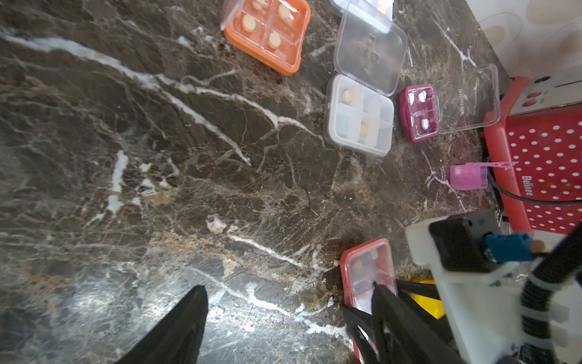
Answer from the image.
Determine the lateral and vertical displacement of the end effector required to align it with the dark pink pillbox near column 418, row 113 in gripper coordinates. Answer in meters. Shift 0.183 meters right and 0.040 meters up.
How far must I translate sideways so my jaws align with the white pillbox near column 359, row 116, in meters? I'd say 0.076 meters right.
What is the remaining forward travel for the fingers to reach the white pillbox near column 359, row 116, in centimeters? Around 15.9 centimeters forward.
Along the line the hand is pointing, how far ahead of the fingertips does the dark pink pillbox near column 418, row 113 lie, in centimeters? Something like 23.3 centimeters.
